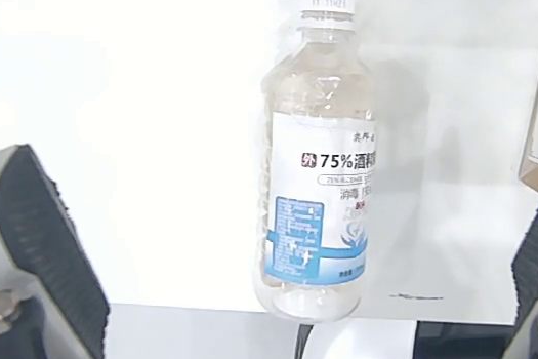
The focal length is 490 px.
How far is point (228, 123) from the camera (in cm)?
30.9
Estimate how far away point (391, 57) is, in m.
0.297
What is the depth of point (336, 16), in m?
0.254
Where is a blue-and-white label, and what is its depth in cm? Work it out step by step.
Location: (320, 170)
Edge pixels: (314, 284), (325, 118)
Size in pixels = sqrt((325 - 314)^2 + (284 - 118)^2) = 166 px
Physical size ≈ 8.7 cm
Distance from the camera = focal length * physical size / size in pixels = 490 * 8.7 / 166 = 25.7 cm
